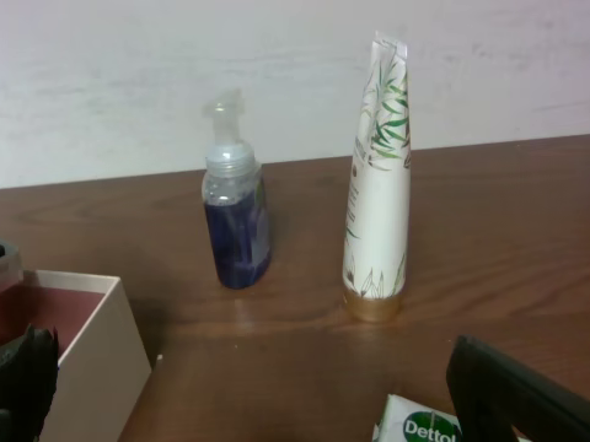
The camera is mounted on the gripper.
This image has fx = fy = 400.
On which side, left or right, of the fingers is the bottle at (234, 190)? Easy: left.
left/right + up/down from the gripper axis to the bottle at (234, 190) You'd move 1.5 centimeters left and 4.3 centimeters down.
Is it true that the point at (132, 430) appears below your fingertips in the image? Yes.
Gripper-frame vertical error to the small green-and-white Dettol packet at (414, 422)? It's 12.0 centimeters down.
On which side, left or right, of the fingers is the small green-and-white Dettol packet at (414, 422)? Easy: right.
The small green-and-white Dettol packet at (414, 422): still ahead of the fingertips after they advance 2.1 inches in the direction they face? yes
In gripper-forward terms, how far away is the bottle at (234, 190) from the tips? Approximately 23.5 centimeters.
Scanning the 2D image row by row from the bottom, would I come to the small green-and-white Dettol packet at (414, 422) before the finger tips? Yes.
